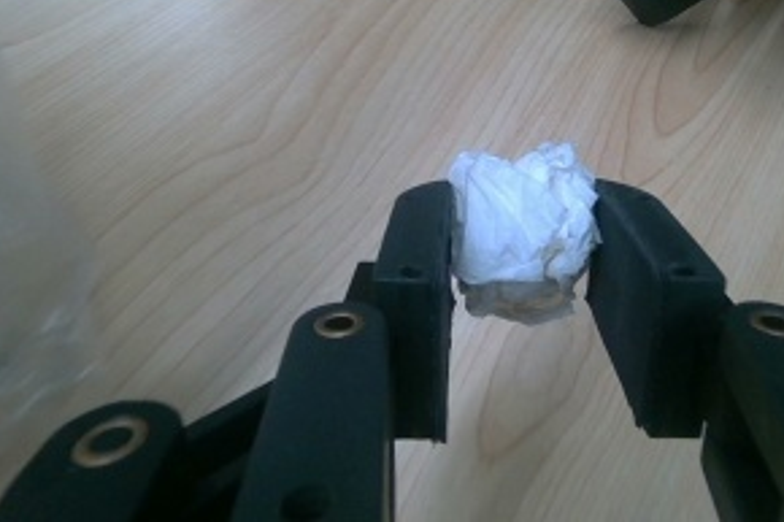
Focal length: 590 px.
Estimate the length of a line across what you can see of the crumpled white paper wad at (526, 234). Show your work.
Actual size ≈ 3.0 cm
Edges: (522, 156), (532, 324)
Size in the image = √((532 − 522)² + (324 − 156)²) = 168 px
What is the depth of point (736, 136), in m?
0.213
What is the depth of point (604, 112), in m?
0.216
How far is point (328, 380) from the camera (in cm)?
6.1
